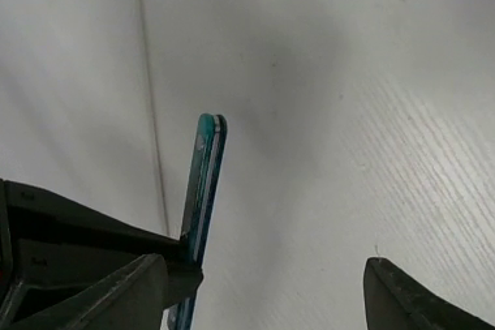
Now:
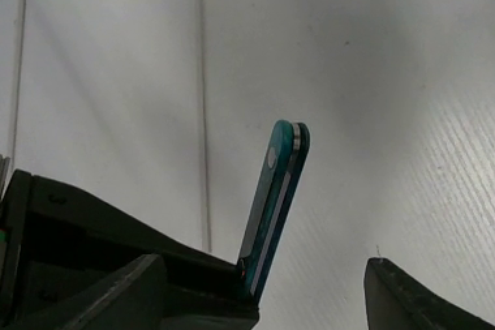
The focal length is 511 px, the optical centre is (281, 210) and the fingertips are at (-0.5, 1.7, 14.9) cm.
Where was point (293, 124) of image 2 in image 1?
[214, 116]
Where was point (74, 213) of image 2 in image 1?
[43, 205]
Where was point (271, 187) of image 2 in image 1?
[201, 164]
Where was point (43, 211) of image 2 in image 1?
[20, 205]
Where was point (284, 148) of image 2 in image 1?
[208, 133]
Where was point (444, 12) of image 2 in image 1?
[351, 33]
